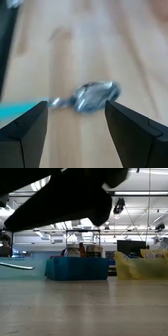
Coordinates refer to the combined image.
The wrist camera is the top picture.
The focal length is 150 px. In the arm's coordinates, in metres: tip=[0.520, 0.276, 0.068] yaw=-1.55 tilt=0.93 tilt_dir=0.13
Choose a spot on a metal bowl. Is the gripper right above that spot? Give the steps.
Metal bowl: pixel (96, 95)
Going straight down, the gripper lands at: (84, 132)
Offset right in the picture ~ 0.017 m
Offset up in the picture ~ 0.042 m
Picture right, in the arm's axes = (cos(yaw), sin(yaw)) = (cos(-1.55), sin(-1.55)) = (0.021, -1.000)
Picture up, in the arm's axes = (-sin(yaw), cos(yaw)) = (1.000, 0.021)
Move = offset right * picture right + offset up * picture up = 0.017 * (0.021, -1.000) + 0.042 * (1.000, 0.021) = (0.042, -0.016) m
New position = tip + move = (0.520, 0.276) + (0.042, -0.016) = (0.562, 0.260) m
Distance to move = sqrt(0.042**2 + (-0.016)**2) = 0.045 m
Lined up (within 0.02 m)? 0.045 >= 0.02, so no
